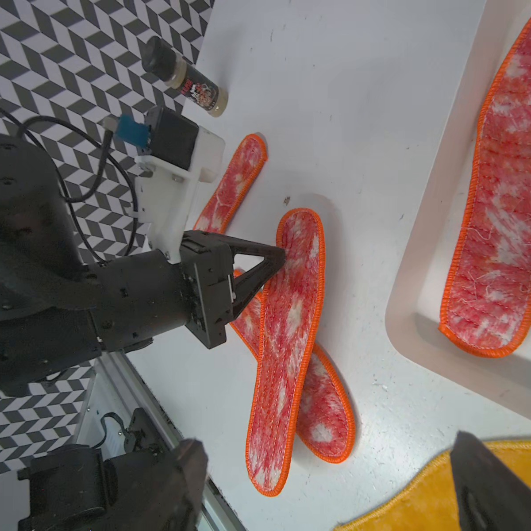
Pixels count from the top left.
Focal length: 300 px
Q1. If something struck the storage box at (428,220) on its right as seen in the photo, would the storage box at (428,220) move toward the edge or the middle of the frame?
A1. The middle.

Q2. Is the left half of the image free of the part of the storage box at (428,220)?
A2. Yes.

